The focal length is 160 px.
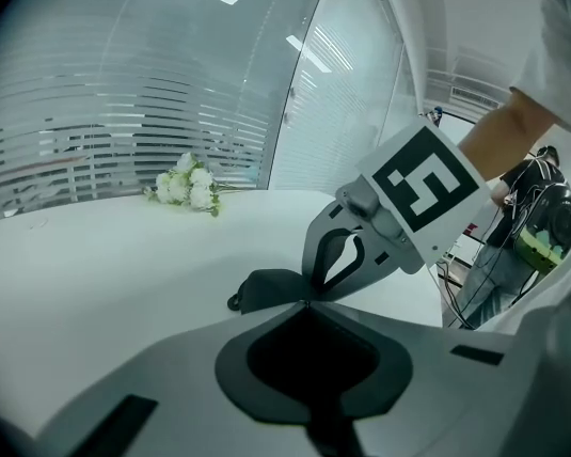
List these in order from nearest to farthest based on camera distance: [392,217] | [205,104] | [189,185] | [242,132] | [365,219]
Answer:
1. [392,217]
2. [365,219]
3. [189,185]
4. [205,104]
5. [242,132]

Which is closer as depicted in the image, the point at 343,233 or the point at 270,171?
the point at 343,233

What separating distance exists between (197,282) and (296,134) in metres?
0.594

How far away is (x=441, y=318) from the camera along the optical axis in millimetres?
168

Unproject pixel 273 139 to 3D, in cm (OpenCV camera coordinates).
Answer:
(-4.7, -31.1, 52.4)

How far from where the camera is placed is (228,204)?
1.272 feet

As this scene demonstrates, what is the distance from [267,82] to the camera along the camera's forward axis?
0.402 metres

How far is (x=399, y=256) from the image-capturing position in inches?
4.46

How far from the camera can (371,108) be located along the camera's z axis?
86.0 cm

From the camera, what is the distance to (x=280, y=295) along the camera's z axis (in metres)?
0.130

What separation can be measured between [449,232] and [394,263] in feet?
0.196

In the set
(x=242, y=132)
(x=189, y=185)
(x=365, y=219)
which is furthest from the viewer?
(x=242, y=132)

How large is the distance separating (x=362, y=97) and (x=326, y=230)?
1057mm

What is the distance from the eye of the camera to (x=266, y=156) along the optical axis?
540mm

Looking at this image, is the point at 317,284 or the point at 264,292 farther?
the point at 317,284

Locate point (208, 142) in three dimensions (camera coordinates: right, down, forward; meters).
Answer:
(-0.214, -0.231, 0.395)

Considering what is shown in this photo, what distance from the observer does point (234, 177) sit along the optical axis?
19.61 inches

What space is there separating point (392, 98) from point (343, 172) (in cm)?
98.1

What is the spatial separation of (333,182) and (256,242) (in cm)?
79.8

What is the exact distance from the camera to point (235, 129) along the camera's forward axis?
0.426m

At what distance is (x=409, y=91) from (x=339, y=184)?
5.897ft

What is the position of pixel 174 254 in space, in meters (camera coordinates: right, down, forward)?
(-0.152, 0.035, 0.201)

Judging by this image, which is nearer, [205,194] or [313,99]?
[205,194]
